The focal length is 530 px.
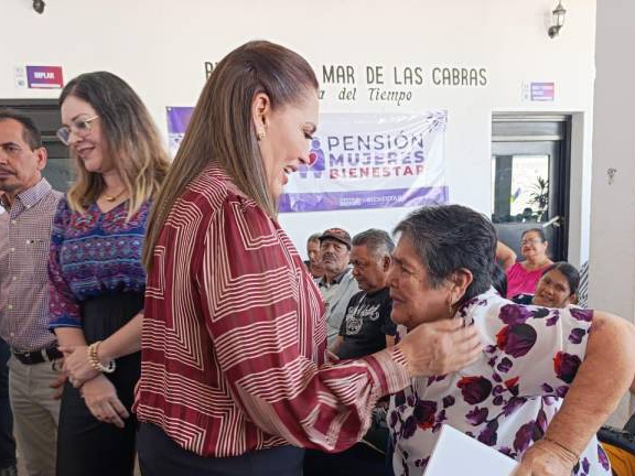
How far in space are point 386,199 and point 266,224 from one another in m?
4.06

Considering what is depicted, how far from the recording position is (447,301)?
4.09ft

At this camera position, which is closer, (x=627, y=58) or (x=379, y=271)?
(x=627, y=58)

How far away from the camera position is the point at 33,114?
4.07 m

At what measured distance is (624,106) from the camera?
2.21 metres

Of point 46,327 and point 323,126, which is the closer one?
point 46,327

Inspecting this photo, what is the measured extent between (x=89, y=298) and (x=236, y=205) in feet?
2.60

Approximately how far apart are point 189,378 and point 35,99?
12.6 ft

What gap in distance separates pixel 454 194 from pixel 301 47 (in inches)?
75.2

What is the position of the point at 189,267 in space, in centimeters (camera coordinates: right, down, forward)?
(-19, 4, 81)

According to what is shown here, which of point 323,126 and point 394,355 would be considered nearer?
point 394,355

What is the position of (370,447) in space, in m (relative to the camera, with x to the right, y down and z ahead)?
(0.18, 0.70, 1.76)

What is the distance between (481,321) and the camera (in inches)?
45.3

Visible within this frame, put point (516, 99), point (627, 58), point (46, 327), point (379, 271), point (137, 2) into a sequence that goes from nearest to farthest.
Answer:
point (46, 327), point (627, 58), point (379, 271), point (137, 2), point (516, 99)

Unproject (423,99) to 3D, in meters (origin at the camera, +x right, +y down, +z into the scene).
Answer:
(0.96, -1.25, 4.74)

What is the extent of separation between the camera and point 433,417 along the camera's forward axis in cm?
125

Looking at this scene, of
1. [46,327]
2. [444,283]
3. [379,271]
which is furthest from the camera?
[379,271]

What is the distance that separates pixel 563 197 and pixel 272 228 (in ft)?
16.9

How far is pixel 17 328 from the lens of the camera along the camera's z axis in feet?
6.05

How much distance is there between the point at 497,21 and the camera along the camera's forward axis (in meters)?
4.76

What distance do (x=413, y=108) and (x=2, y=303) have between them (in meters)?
3.70

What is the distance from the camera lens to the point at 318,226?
471cm

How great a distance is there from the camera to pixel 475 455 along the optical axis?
3.06 ft
